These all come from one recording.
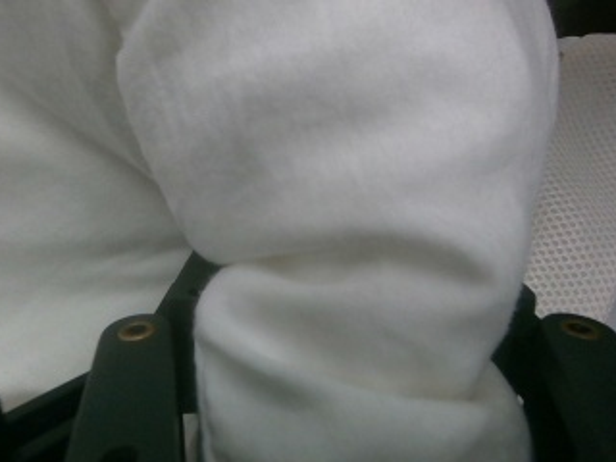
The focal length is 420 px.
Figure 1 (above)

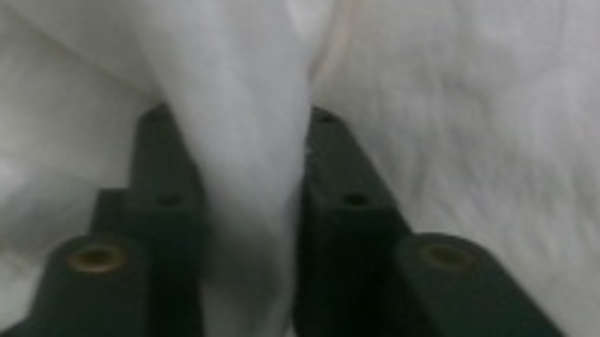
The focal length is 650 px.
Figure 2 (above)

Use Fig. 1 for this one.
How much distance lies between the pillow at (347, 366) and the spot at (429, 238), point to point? It's about 23mm.
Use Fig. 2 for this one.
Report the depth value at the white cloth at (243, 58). It's 89mm away.
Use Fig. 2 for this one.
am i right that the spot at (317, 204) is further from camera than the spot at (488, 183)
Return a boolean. False
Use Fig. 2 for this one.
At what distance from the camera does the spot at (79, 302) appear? I'd estimate 62mm.
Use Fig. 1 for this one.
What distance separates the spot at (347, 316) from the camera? I'd say 64mm.
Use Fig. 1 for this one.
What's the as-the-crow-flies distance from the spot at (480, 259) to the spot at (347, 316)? Roughly 22mm.
